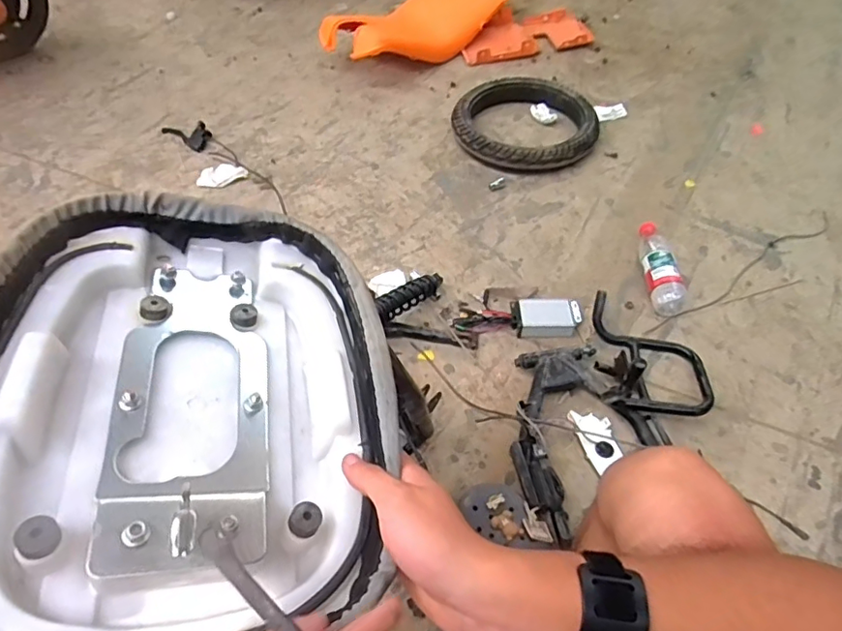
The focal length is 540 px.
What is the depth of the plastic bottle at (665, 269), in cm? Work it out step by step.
Edge pixels: (648, 221), (674, 315)
True span ≈ 19.3 cm
Span in pixels = √((674 - 648)² + (315 - 221)²) = 98 px
Depth = focal length · true span / span in pixels = 540 · 19.3 / 98 = 106.3 cm
